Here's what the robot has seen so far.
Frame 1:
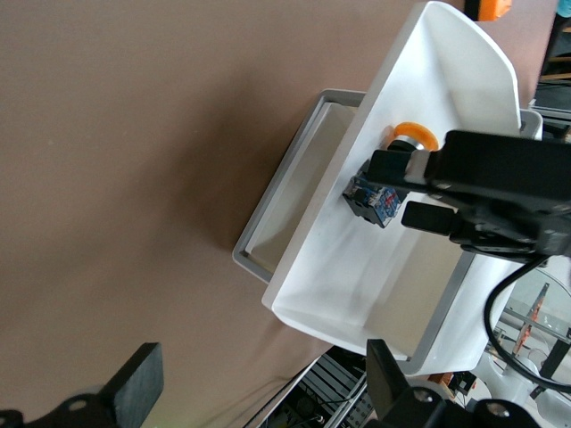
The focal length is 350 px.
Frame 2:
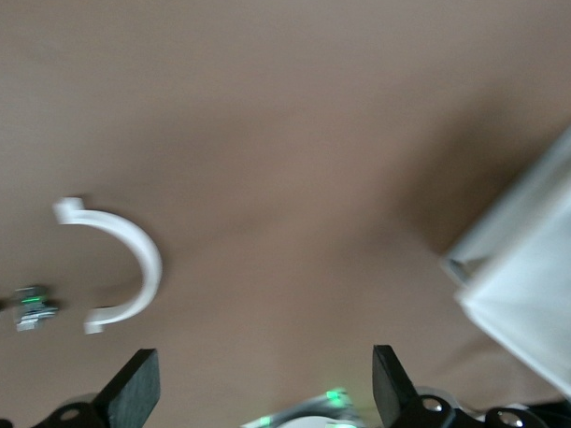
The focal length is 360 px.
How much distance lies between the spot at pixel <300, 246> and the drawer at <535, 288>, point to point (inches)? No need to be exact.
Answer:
roughly 11 in
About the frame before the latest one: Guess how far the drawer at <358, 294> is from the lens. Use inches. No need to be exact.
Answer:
roughly 15 in
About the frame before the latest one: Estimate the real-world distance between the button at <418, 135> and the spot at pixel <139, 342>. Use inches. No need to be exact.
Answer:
roughly 16 in
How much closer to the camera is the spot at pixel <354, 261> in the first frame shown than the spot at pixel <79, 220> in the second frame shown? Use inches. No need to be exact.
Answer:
4 in
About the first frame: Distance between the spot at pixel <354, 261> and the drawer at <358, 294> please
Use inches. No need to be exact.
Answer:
roughly 2 in
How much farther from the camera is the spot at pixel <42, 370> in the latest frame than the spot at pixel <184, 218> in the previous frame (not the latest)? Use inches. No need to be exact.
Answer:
5 in
